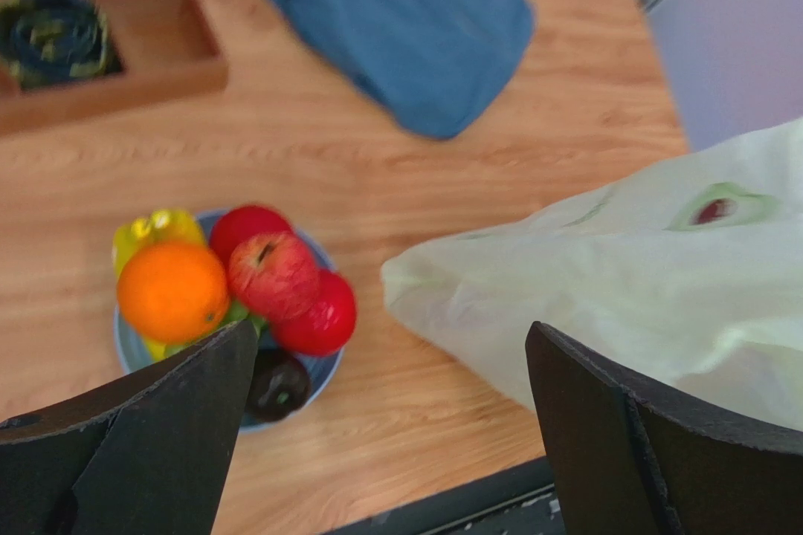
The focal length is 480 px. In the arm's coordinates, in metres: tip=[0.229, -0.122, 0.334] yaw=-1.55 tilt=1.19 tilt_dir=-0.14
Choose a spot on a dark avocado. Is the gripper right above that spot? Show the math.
Dark avocado: at (276, 384)
Spot straight below the gripper: (267, 381)
Gap right in the image ≈ 0.008 m
Gap up in the image ≈ -0.002 m
Image right, in the arm's axes = (cos(yaw), sin(yaw)) = (cos(-1.55), sin(-1.55)) = (0.021, -1.000)
Image up, in the arm's axes = (-sin(yaw), cos(yaw)) = (1.000, 0.021)
Move = gap right × image right + gap up × image up = 0.008 × (0.021, -1.000) + (-0.002) × (1.000, 0.021) = (-0.002, -0.008) m
Goal = tip + move = (0.229, -0.122) + (-0.002, -0.008) = (0.227, -0.130) m
Distance to move = √((-0.002)² + (-0.008)²) = 0.008 m
Lined up (within 0.02 m)? 0.008 < 0.02, so yes
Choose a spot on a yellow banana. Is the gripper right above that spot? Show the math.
Yellow banana: at (152, 231)
Spot straight below the gripper: (267, 381)
Gap right in the image ≈ -0.094 m
Gap up in the image ≈ 0.096 m
Image right, in the arm's axes = (cos(yaw), sin(yaw)) = (cos(-1.55), sin(-1.55)) = (0.021, -1.000)
Image up, in the arm's axes = (-sin(yaw), cos(yaw)) = (1.000, 0.021)
Move = gap right × image right + gap up × image up = -0.094 × (0.021, -1.000) + 0.096 × (1.000, 0.021) = (0.094, 0.096) m
Goal = tip + move = (0.229, -0.122) + (0.094, 0.096) = (0.323, -0.026) m
Distance to move = √(0.094² + 0.096²) = 0.134 m
Lined up (within 0.02 m)? 0.134 ≥ 0.02, so no
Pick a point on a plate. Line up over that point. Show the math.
Plate: at (129, 348)
Spot straight below the gripper: (267, 381)
Gap right in the image ≈ -0.108 m
Gap up in the image ≈ 0.024 m
Image right, in the arm's axes = (cos(yaw), sin(yaw)) = (cos(-1.55), sin(-1.55)) = (0.021, -1.000)
Image up, in the arm's axes = (-sin(yaw), cos(yaw)) = (1.000, 0.021)
Move = gap right × image right + gap up × image up = -0.108 × (0.021, -1.000) + 0.024 × (1.000, 0.021) = (0.022, 0.109) m
Goal = tip + move = (0.229, -0.122) + (0.022, 0.109) = (0.251, -0.013) m
Distance to move = √(0.022² + 0.109²) = 0.111 m
Lined up before moving (within 0.02 m)? 0.111 ≥ 0.02, so no
